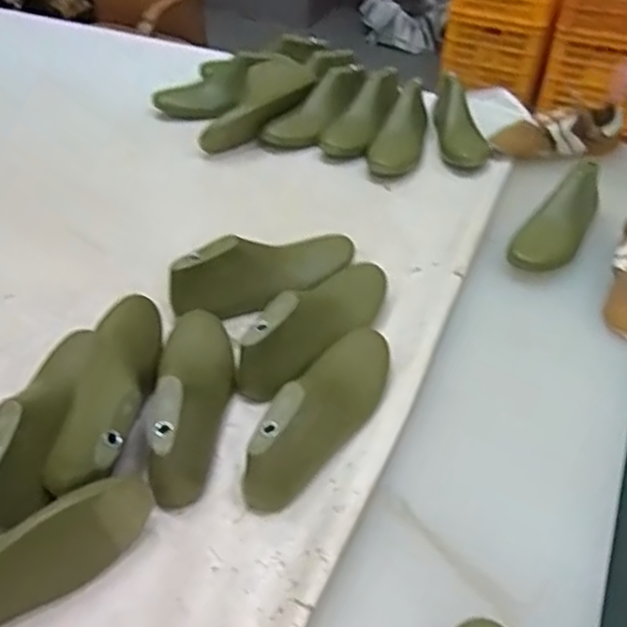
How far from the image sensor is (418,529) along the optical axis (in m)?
0.621

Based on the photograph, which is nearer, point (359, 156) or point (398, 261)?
point (398, 261)

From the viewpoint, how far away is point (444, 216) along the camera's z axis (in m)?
1.039

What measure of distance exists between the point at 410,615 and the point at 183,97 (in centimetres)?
102.0

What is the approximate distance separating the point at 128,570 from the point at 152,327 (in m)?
0.276

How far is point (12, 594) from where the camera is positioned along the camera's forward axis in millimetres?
557

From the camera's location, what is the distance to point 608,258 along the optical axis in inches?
37.38

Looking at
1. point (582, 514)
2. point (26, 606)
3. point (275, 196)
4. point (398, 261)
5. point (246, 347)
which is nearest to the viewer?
point (26, 606)

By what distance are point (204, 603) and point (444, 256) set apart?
1.887 feet

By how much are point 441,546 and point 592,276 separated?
484mm

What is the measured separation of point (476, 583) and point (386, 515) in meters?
0.098

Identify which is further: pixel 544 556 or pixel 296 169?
pixel 296 169

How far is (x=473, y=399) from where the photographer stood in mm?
750

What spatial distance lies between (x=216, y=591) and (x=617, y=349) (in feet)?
1.795

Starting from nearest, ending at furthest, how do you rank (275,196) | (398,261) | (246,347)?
1. (246,347)
2. (398,261)
3. (275,196)

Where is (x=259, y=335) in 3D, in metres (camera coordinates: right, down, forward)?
(-0.057, 0.023, 0.732)

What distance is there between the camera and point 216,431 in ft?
2.342

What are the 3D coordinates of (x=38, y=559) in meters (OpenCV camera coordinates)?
(-0.229, 0.205, 0.564)

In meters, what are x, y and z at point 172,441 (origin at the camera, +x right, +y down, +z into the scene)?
(-0.128, 0.117, 0.624)

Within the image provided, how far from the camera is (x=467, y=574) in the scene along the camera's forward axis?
23.30 inches

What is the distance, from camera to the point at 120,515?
1.964ft

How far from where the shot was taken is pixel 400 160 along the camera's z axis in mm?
1126

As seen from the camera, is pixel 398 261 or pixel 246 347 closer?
pixel 246 347
